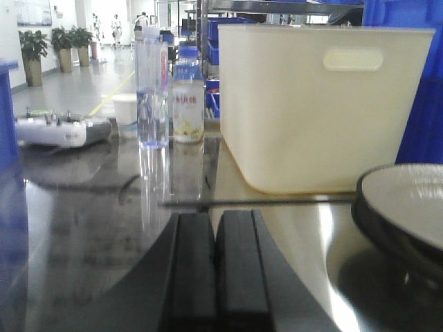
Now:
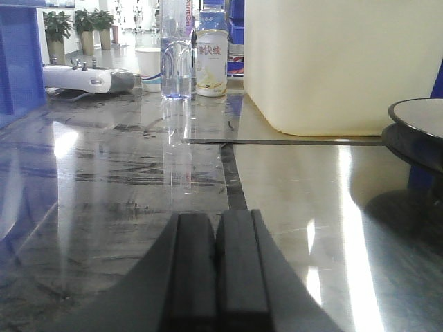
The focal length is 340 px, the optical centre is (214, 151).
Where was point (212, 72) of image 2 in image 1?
[189, 120]
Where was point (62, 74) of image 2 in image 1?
[36, 130]
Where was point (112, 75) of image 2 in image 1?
[87, 128]
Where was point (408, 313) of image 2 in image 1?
out of view
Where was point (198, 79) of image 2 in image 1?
[175, 126]
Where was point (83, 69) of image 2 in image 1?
[57, 124]
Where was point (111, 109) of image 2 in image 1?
[87, 164]
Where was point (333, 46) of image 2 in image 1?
[303, 114]
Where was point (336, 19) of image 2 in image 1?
[304, 90]
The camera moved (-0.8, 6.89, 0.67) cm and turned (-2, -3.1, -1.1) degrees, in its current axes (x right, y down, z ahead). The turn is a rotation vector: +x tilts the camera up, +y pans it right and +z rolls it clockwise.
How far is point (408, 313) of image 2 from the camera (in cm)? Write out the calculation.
Match in image 1: out of view, so can't triangulate
Estimated depth ≈ 20.0 cm
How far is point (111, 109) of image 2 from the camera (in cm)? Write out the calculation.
Match in image 1: (87, 164)
Lens distortion: small
Corrected for the turn = (87, 164) rotated by (2, 3.1, 1.1) degrees = (108, 150)
Parallax in y = 150 − 109 = 41 px
Pixels from centre = 150 − 151 = -1 px
Depth = (focal length × move down − pixels from centre × move ahead) ÷ parallax = (340 × 6.89 − (-1) × 0.67) ÷ 41 = (2342.6 − (-0.67)) ÷ 41 = 2343.27 ÷ 41 = 57.2 cm
